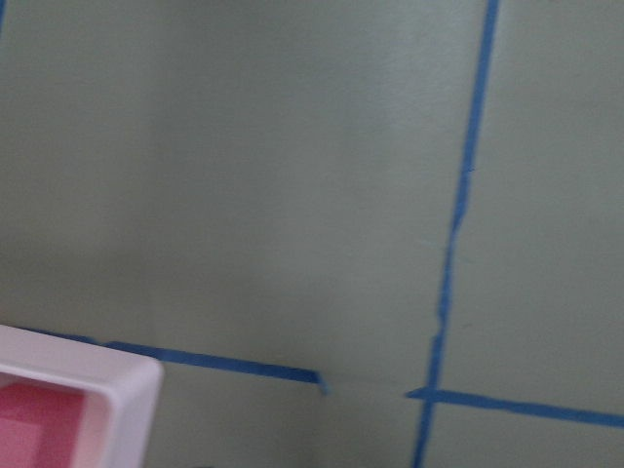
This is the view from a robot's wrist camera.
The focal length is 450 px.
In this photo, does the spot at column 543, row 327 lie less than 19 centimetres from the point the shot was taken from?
no
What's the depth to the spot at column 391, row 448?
35.8 centimetres
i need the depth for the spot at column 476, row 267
36.2 centimetres
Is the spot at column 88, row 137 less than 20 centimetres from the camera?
no
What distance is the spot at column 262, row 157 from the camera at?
36.8 centimetres
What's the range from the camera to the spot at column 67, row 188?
36.8 centimetres
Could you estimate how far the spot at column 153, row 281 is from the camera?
36.5 centimetres
